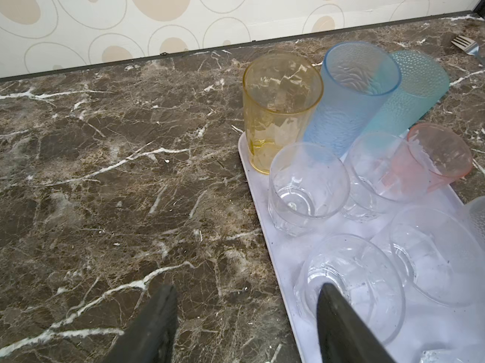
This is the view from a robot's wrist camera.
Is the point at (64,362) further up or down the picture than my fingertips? Down
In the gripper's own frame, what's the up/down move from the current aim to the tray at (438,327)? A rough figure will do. 8 in down
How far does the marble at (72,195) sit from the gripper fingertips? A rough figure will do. 13 in
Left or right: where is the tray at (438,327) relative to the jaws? Right
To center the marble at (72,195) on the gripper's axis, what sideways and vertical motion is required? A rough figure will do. 9 in left / 4 in down
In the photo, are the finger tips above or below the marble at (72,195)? Below
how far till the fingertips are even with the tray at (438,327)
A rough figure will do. 4 in
